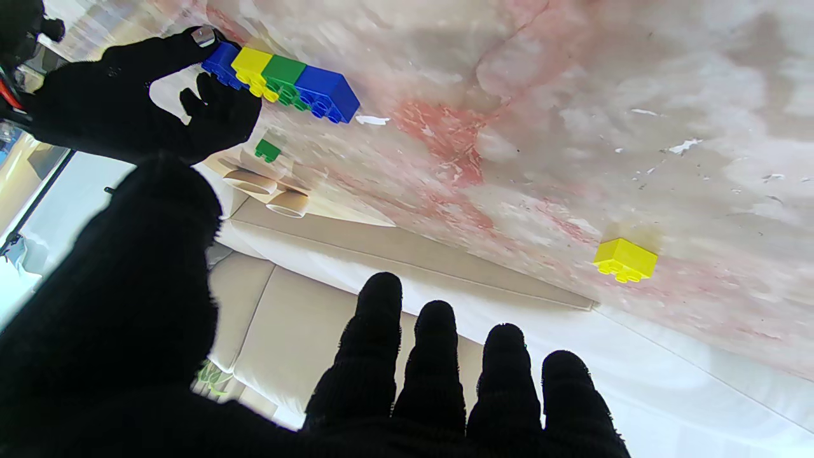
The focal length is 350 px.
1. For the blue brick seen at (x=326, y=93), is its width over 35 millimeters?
yes
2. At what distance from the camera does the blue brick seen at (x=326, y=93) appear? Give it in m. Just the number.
0.228
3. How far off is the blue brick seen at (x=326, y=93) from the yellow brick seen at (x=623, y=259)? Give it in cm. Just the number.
24.7
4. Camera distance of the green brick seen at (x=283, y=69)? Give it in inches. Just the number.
9.6
